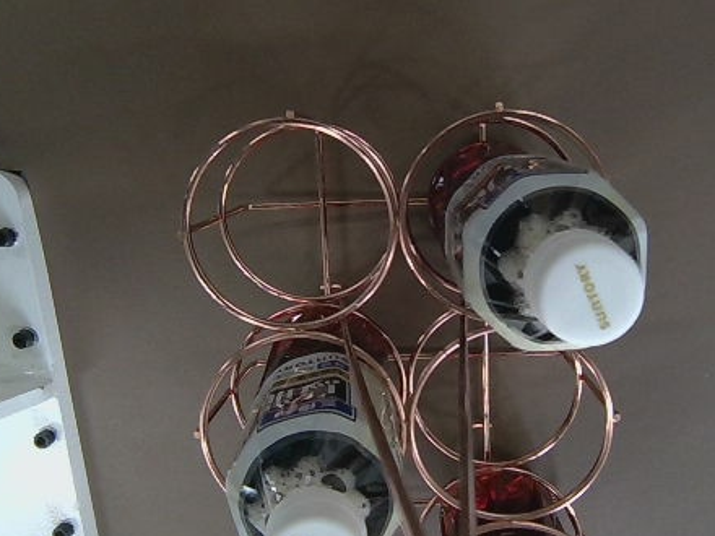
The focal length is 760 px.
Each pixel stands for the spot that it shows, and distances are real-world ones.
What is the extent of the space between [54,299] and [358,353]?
0.203 m

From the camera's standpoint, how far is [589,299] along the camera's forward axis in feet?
0.747

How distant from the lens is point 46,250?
0.464 meters

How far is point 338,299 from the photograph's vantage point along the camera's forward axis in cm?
43.2

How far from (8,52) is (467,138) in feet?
0.870

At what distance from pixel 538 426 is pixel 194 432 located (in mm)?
207

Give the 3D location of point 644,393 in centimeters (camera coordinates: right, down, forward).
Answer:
(16.2, 7.2, 41.8)

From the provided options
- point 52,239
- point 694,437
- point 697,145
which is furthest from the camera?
point 52,239

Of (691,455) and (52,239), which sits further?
(52,239)

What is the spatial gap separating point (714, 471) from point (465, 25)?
28.7 centimetres

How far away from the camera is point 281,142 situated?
428mm

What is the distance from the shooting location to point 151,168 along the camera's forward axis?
44.4 centimetres

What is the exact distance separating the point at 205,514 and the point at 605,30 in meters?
0.367

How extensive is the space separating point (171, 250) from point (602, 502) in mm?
291

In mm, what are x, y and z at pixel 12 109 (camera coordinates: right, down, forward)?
(-198, -91, 452)

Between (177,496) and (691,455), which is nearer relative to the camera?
(691,455)

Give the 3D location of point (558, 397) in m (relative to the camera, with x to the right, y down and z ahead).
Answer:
(0.115, 0.074, 0.427)

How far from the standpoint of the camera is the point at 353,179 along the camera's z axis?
42.5 cm

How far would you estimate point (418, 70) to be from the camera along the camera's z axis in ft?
1.341

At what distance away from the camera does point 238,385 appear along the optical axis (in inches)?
17.97

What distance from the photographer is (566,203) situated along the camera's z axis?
0.248m

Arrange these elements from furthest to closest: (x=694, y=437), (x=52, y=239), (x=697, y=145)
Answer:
1. (x=52, y=239)
2. (x=694, y=437)
3. (x=697, y=145)
